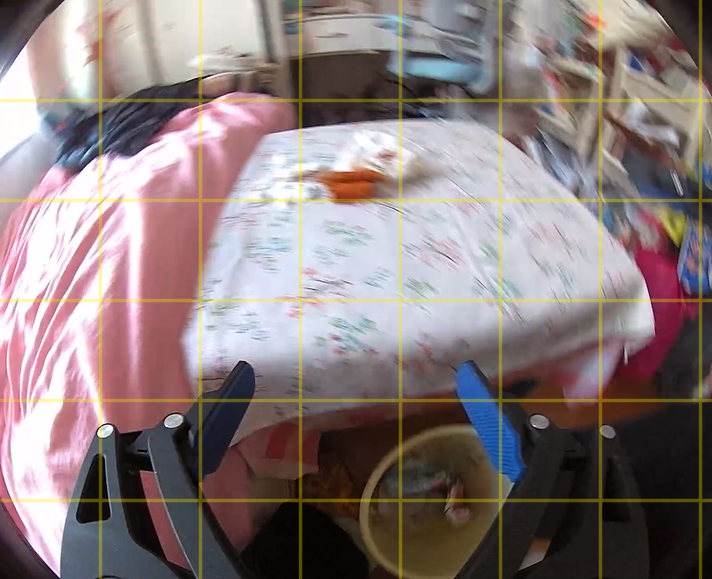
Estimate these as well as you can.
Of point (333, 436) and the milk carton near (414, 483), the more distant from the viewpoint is point (333, 436).
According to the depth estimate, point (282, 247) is 0.250m from the camera.
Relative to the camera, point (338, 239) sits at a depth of 0.253m.
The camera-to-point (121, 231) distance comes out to 0.218m.
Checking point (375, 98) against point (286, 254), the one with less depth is point (286, 254).
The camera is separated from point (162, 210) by 0.245m.
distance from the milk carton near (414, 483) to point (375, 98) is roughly 1.790m
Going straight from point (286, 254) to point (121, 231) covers 0.201m.
